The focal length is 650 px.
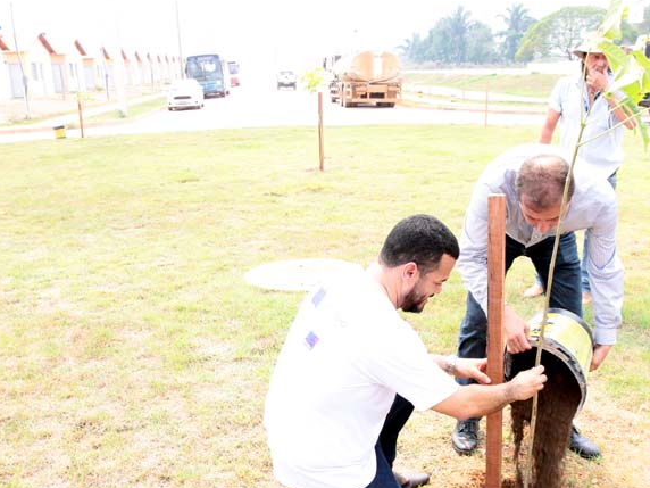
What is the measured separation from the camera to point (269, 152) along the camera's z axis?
13.6m

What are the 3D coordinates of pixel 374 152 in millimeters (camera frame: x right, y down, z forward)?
(1022, -1869, 13258)

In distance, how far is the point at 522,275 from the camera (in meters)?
5.62

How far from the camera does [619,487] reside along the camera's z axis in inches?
113

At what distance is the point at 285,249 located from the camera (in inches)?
260

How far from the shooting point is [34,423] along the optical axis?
3546mm

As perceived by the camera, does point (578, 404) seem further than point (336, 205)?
No

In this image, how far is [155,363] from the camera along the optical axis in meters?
4.18

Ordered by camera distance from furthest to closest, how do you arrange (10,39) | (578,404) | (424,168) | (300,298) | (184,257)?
1. (10,39)
2. (424,168)
3. (184,257)
4. (300,298)
5. (578,404)

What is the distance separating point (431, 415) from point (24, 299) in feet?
11.7

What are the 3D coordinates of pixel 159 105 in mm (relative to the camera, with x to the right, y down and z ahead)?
(-8621, -7261, 34550)

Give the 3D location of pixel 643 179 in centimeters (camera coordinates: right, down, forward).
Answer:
(499, -102, 983)

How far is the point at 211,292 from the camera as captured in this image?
17.6 feet

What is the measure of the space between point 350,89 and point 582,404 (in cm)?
2746

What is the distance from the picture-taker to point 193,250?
663 centimetres

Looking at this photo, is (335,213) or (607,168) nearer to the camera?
(607,168)

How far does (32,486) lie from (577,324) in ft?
8.29

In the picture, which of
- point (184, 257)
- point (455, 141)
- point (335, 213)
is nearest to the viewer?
point (184, 257)

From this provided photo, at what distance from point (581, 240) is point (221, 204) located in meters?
4.65

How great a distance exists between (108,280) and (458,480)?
3847mm

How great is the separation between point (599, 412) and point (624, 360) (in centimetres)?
67

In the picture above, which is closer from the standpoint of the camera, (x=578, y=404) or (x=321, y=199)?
(x=578, y=404)

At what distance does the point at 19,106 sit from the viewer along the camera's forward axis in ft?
110
